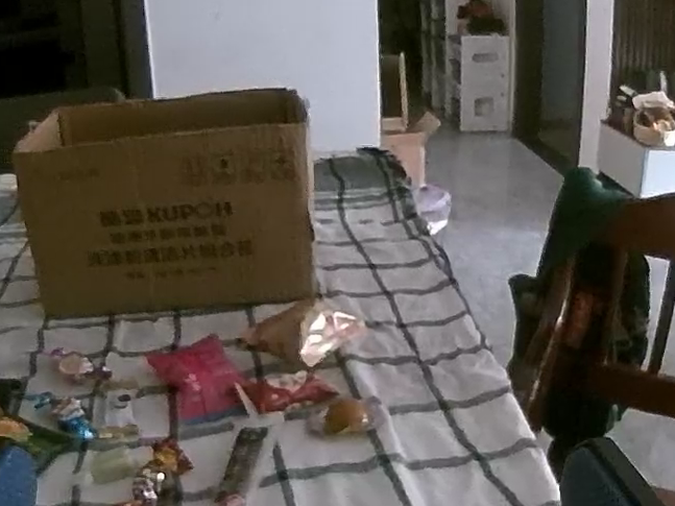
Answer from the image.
Is the brown cardboard box located at (152, 206)'s width under 37 cm? (yes/no) Answer: Yes.
Depth to the brown cardboard box located at (152, 206), please. Answer: Somewhere near 47.9 cm.
